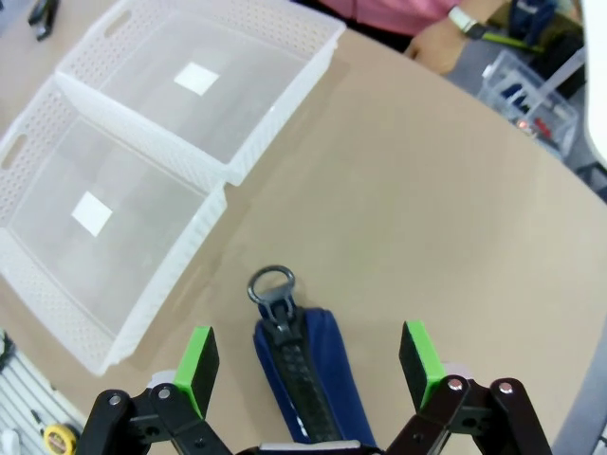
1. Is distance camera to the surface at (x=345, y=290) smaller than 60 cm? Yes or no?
yes
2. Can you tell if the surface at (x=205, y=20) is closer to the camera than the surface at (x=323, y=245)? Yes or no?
no
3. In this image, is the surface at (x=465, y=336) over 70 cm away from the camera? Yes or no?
no
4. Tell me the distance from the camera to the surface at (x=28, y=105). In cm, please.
about 30.3 cm
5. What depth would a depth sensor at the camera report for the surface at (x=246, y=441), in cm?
about 30.4 cm
